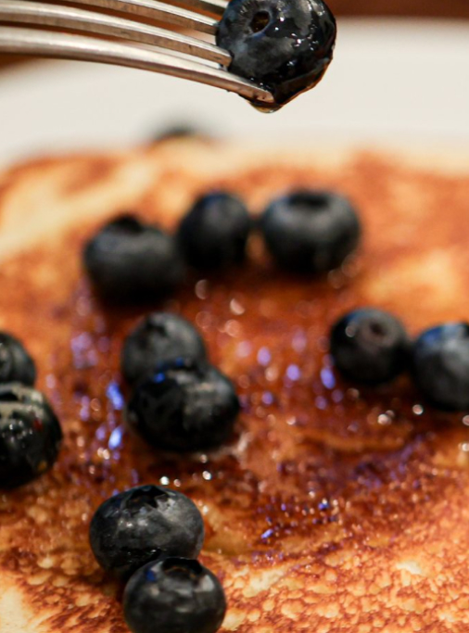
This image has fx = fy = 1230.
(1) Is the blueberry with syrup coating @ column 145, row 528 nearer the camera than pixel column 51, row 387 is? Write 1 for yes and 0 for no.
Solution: 1
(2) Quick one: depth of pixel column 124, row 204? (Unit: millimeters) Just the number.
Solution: 235
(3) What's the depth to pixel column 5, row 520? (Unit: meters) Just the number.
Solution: 0.18
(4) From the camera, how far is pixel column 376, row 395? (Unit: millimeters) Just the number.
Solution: 191
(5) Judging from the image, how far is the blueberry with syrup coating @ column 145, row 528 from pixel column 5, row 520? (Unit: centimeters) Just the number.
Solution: 3
